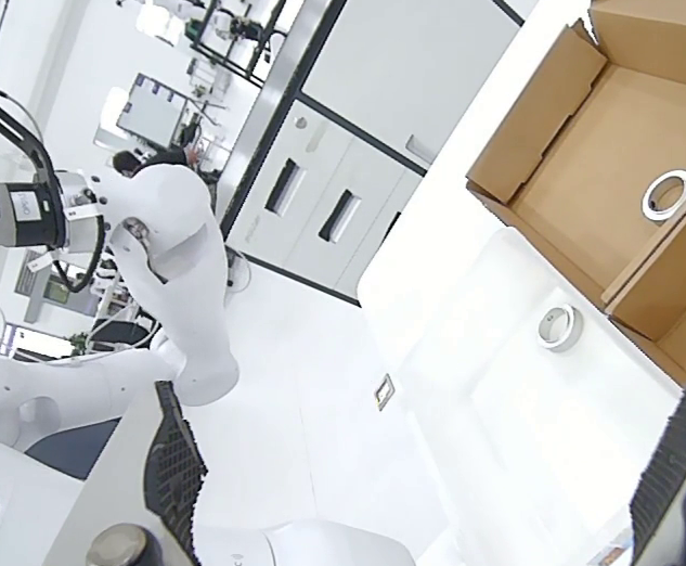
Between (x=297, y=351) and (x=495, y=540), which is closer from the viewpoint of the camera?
(x=495, y=540)

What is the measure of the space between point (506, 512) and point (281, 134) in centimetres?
83.1

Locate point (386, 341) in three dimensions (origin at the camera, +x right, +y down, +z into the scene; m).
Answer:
(0.059, 0.097, 0.840)

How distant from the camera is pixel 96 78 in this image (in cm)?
589.5

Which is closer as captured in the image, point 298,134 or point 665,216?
point 665,216

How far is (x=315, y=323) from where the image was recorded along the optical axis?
3.23m

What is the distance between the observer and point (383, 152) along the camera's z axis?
113.8cm

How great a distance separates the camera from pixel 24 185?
51.9 cm

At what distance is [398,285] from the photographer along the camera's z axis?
2.851 ft

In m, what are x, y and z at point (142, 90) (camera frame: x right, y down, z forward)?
(-1.848, -1.740, 5.484)

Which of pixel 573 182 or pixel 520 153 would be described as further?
pixel 520 153

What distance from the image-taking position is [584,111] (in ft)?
1.97

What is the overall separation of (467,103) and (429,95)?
3.58 inches

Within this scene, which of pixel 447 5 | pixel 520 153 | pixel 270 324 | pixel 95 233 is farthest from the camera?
pixel 270 324

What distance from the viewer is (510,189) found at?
64.6 cm

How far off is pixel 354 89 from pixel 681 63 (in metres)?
0.69

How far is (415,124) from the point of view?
3.722 feet

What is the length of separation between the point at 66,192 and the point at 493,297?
1.430 feet

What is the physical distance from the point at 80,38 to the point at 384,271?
592.8 centimetres

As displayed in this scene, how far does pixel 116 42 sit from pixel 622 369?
6362 mm

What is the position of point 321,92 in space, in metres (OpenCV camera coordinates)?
(-0.045, -0.352, 1.060)

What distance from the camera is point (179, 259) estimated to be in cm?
60.9

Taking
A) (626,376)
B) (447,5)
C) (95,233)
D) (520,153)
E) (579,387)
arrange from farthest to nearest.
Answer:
(447,5)
(520,153)
(95,233)
(579,387)
(626,376)
